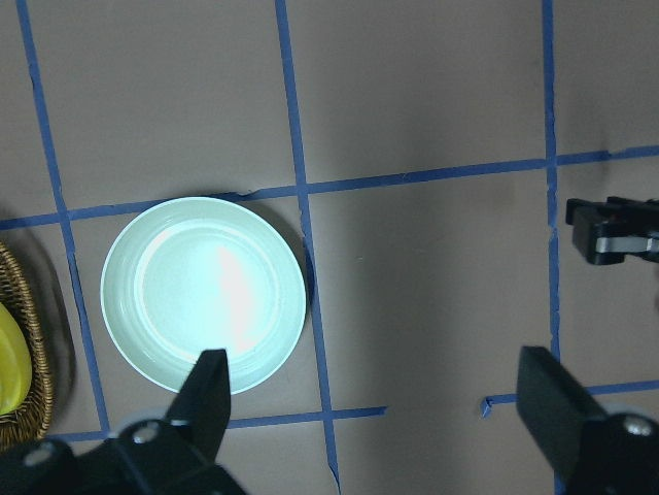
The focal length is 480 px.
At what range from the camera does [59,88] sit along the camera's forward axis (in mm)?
451

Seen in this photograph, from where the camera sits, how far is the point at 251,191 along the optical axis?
1.528 ft

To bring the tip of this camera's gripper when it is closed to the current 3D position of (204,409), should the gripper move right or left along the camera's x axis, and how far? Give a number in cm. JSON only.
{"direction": "left", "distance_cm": 4.5}

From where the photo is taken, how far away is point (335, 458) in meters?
0.52

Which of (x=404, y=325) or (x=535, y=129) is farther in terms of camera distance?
(x=404, y=325)

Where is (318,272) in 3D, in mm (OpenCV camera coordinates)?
(-19, 27, 479)

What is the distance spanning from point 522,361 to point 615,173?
39.1 centimetres

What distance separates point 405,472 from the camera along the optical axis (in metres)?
0.52

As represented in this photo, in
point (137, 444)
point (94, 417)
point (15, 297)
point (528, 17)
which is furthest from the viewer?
point (94, 417)

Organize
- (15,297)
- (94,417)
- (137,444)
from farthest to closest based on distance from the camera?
(94,417)
(15,297)
(137,444)

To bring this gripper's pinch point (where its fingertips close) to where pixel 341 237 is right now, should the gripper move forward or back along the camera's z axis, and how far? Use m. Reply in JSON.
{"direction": "forward", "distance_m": 0.313}

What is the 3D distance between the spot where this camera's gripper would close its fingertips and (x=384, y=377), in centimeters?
35.6

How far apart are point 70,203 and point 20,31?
6.39 inches

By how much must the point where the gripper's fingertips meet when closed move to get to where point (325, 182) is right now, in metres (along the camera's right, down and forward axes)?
(-0.023, -0.099, 0.304)

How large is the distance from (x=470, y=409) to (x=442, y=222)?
0.662 ft

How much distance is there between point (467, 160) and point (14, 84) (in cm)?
43.3

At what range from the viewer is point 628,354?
49.1 centimetres

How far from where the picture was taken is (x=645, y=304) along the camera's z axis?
481 millimetres

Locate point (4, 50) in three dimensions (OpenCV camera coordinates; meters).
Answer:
(-0.310, -0.181, 0.445)

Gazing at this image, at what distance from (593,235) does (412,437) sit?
0.32 meters

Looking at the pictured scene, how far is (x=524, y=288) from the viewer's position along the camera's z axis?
0.48 m

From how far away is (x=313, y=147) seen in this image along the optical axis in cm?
45.7

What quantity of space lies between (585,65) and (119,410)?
57.5cm

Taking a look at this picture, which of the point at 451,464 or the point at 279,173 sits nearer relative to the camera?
the point at 279,173

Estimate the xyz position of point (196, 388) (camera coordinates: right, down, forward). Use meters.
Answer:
(-0.035, 0.035, 0.119)

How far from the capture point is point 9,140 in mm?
460
